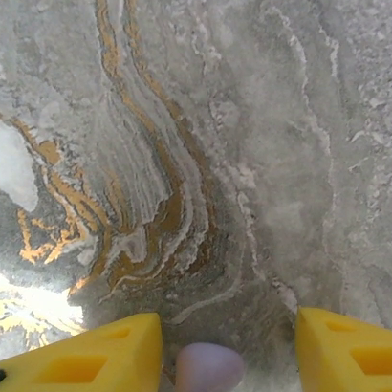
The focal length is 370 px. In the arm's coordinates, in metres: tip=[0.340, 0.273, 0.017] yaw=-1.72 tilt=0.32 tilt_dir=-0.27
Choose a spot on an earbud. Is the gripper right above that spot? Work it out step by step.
Earbud: pixel (203, 373)
Where the gripper would land: (228, 325)
Offset right in the picture ≈ -0.006 m
Offset up in the picture ≈ -0.008 m
Picture right, in the arm's axes = (cos(yaw), sin(yaw)) = (cos(-1.72), sin(-1.72)) = (-0.149, -0.989)
Picture up, in the arm's axes = (-sin(yaw), cos(yaw)) = (0.989, -0.149)
Move = offset right * picture right + offset up * picture up = -0.006 * (-0.149, -0.989) + (-0.008) * (0.989, -0.149) = (-0.007, 0.007) m
Target = tip + move = (0.340, 0.273) + (-0.007, 0.007) = (0.333, 0.280) m
Length of the move = sqrt((-0.007)^2 + 0.007^2) = 0.010 m
Lined up (within 0.02 m)? 0.010 < 0.02, so yes
